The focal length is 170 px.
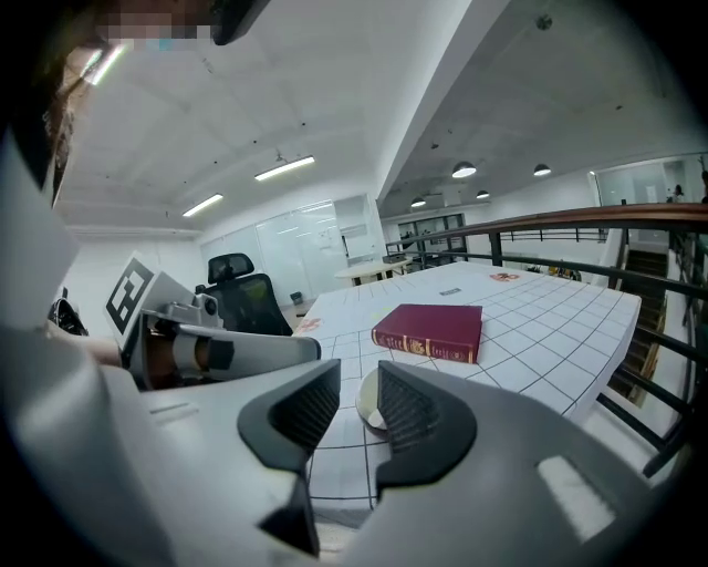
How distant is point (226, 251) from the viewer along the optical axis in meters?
3.949

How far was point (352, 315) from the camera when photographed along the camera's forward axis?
60.0cm

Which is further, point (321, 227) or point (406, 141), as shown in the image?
point (321, 227)

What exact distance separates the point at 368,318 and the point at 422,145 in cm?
444.7

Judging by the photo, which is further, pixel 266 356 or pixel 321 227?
pixel 321 227

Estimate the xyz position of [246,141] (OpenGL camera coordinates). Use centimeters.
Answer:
(-217.0, 272.2, -234.3)

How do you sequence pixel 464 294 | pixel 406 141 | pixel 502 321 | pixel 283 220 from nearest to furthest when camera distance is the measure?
pixel 502 321 → pixel 464 294 → pixel 406 141 → pixel 283 220

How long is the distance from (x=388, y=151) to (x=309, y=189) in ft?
7.525

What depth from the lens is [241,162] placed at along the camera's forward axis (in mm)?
2837

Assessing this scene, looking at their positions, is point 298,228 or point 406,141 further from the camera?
point 298,228

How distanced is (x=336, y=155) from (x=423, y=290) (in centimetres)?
422.2

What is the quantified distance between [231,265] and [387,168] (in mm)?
2613

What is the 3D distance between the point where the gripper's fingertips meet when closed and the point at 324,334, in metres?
0.411

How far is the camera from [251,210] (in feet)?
12.287

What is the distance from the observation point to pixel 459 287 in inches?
23.58

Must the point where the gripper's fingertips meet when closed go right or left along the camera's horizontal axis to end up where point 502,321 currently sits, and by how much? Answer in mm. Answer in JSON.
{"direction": "right", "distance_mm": 347}

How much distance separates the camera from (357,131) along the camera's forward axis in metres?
2.879

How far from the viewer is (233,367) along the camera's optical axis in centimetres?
9.6

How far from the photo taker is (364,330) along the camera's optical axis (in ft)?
1.518

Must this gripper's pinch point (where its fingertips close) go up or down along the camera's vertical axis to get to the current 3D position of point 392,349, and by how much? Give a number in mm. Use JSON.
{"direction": "down", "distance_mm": 99}

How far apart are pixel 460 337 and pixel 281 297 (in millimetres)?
4558

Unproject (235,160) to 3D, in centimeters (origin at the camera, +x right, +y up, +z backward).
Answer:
(-266.2, 262.4, -269.5)

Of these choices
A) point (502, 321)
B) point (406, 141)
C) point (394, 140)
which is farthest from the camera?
point (394, 140)

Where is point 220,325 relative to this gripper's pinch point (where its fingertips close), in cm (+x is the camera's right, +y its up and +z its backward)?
(-15.3, 0.0, -5.5)

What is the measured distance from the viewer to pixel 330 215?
3923 mm

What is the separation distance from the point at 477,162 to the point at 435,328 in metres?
6.159

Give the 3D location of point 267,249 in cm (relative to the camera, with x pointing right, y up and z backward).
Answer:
(-232.8, 78.4, -399.7)
